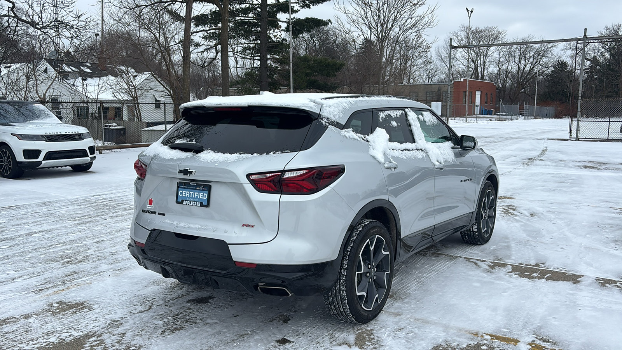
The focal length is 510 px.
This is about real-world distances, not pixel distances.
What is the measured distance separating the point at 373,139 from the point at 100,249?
3536 mm

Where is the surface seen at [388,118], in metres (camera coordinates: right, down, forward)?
(0.66, -0.48, 4.37)

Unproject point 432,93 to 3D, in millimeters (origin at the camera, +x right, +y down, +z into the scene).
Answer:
(15198, -10189, 63812)

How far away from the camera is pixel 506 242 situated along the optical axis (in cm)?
620

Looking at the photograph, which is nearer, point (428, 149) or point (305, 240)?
point (305, 240)

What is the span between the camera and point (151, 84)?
163 feet

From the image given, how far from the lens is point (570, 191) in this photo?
32.7 ft

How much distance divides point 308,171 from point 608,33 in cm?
8125

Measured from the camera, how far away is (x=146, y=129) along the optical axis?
2455 cm

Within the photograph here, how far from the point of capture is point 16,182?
36.6 ft

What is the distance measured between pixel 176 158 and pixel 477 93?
7344 centimetres

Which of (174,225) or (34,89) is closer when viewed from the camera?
(174,225)

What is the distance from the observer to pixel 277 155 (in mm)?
3305

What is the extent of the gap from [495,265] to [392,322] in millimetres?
1922

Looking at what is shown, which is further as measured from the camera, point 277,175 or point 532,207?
point 532,207

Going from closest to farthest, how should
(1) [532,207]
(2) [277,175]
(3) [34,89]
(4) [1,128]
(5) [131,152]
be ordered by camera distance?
1. (2) [277,175]
2. (1) [532,207]
3. (4) [1,128]
4. (5) [131,152]
5. (3) [34,89]

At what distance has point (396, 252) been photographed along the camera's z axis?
4176 mm

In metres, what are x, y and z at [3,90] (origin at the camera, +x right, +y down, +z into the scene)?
(-13.97, -3.86, 23.16)

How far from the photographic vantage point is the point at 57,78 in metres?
23.4

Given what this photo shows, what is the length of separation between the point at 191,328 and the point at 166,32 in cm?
2606

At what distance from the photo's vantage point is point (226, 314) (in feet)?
13.1

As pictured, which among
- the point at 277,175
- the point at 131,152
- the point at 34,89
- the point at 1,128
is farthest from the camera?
the point at 34,89

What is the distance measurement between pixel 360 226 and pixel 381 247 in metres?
0.36
